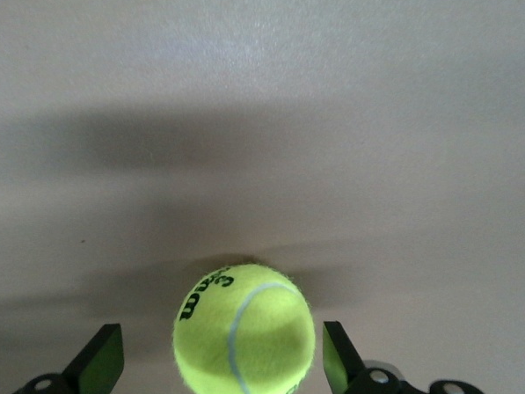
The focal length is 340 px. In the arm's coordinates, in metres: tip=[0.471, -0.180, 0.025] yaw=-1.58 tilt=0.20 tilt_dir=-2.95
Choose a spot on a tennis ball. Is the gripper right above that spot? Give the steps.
Tennis ball: at (244, 336)
Where the gripper would land: (223, 330)
Offset right in the picture ≈ 0.010 m
Offset up in the picture ≈ 0.010 m
Picture right, in the arm's axes = (cos(yaw), sin(yaw)) = (cos(-1.58), sin(-1.58)) = (-0.009, -1.000)
Picture up, in the arm's axes = (-sin(yaw), cos(yaw)) = (1.000, -0.009)
Move = offset right × picture right + offset up × picture up = 0.010 × (-0.009, -1.000) + 0.010 × (1.000, -0.009) = (0.010, -0.010) m
New position = tip + move = (0.471, -0.180) + (0.010, -0.010) = (0.481, -0.190) m
Length of the move = √(0.010² + (-0.010)²) = 0.014 m
Lined up (within 0.02 m)? 0.014 < 0.02, so yes
